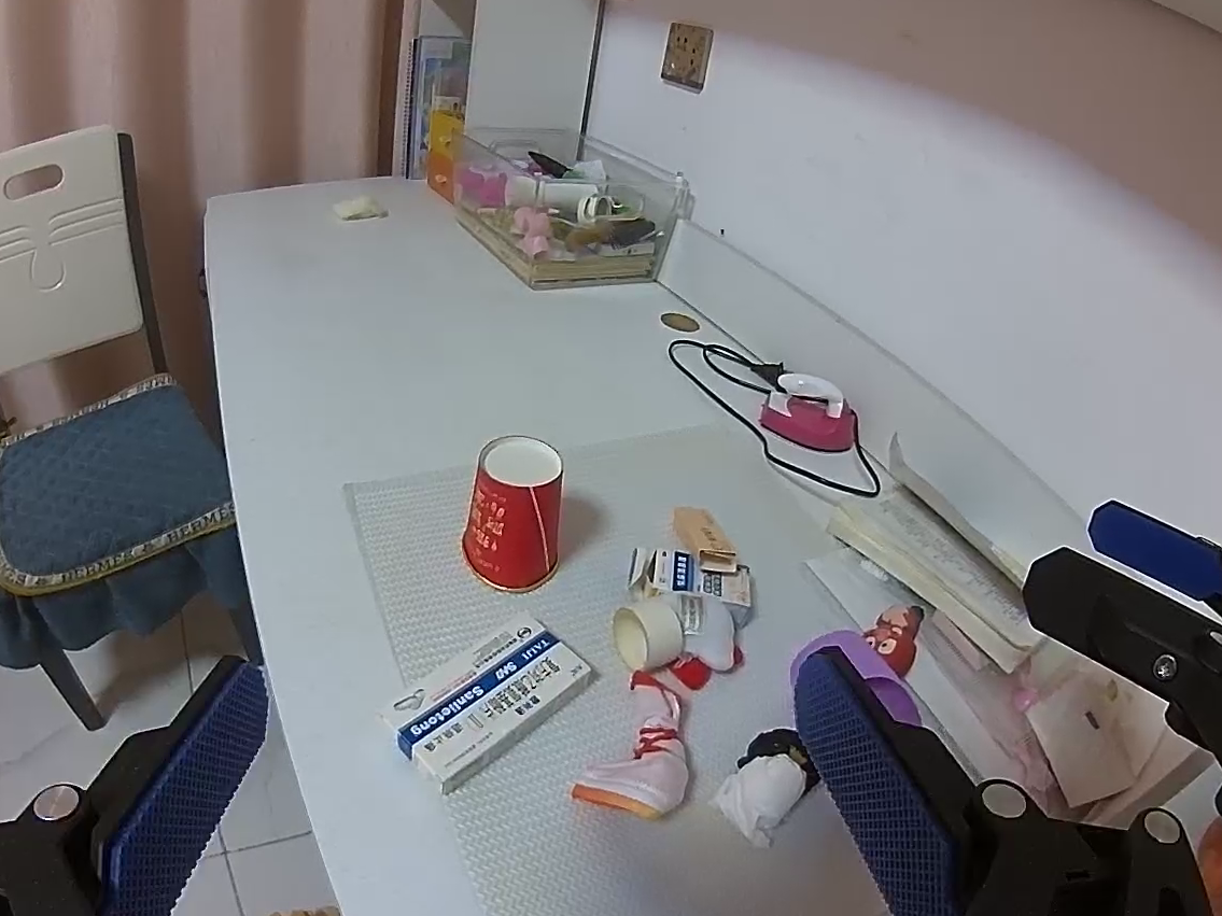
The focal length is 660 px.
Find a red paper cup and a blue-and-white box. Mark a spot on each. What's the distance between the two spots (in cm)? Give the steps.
Red paper cup: at (517, 488), depth ≈ 38.7 cm
Blue-and-white box: at (475, 706), depth ≈ 33.8 cm
Difference across the image ≈ 11.8 cm
Depth difference = 38.7 - 33.8 = 4.9 cm
Straight-line distance = √(difference across the image² + depth difference²) = √(11.8² + 4.9²) = 12.8 cm
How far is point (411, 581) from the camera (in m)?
0.424
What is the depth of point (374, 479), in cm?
49.9
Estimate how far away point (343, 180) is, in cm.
121.1
